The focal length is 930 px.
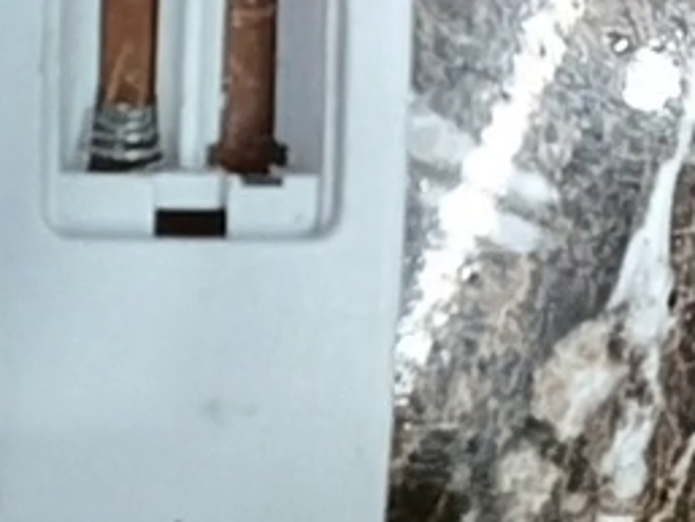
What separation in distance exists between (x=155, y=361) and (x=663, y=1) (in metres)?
0.070

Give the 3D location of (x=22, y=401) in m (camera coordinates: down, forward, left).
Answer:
(0.012, 0.072, 0.026)

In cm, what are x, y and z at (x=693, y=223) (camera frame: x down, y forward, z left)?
(-0.4, 10.7, -4.2)

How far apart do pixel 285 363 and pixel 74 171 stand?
2.3cm

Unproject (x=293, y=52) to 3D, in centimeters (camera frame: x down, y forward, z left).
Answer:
(-1.8, 7.8, 0.5)

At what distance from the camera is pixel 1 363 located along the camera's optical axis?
7.1 cm

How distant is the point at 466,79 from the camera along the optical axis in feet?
0.319

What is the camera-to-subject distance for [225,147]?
81mm

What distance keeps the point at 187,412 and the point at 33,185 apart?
22 mm

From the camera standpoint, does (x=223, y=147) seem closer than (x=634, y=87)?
Yes

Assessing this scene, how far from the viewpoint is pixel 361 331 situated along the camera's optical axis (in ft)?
0.255

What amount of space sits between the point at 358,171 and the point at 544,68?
0.034 meters

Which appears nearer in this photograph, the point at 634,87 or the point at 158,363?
the point at 158,363

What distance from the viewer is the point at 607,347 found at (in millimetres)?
108

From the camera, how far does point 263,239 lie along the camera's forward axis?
7.5 cm

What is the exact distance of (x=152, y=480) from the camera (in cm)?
7.6

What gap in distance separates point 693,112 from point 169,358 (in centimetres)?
6.8

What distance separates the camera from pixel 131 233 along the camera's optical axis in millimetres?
72

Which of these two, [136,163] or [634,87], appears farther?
[634,87]

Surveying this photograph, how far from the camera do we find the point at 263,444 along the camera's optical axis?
0.254 feet

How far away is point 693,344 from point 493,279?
30 millimetres
